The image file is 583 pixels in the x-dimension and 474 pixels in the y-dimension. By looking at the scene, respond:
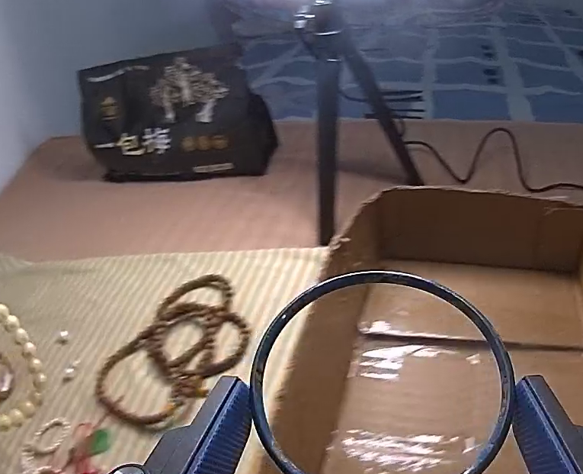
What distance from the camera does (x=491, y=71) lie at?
72.4cm

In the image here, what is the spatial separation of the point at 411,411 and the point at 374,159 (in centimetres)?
31.6

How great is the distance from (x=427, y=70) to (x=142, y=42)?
1.983ft

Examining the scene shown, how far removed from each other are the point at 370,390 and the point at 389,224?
0.412 ft

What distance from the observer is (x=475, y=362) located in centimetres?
26.4

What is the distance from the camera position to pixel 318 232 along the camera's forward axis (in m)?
0.41

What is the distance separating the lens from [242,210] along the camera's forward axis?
465mm

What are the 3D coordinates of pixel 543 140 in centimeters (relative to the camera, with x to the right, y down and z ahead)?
(28.7, -11.7, 48.0)

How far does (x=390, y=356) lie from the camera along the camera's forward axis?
0.28m

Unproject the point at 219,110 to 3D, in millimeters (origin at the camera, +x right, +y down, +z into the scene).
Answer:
(-79, -132, 480)

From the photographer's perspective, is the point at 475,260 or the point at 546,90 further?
the point at 546,90

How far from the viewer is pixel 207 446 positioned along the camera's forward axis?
0.288 ft

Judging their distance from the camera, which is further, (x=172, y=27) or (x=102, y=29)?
(x=172, y=27)

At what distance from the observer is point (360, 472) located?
0.22 m

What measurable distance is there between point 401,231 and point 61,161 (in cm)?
56.4

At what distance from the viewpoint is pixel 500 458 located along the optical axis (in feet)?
0.69

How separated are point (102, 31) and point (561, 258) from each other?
2.874 feet

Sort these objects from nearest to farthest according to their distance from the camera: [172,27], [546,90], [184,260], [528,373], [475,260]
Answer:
[528,373] < [475,260] < [184,260] < [546,90] < [172,27]

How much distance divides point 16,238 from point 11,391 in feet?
0.82

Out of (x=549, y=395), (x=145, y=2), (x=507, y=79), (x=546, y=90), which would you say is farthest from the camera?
(x=145, y=2)

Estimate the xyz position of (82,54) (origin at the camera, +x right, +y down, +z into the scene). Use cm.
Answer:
(-40.5, -33.8, 77.6)

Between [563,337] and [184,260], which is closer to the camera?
[563,337]

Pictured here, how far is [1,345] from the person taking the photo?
36.7 centimetres
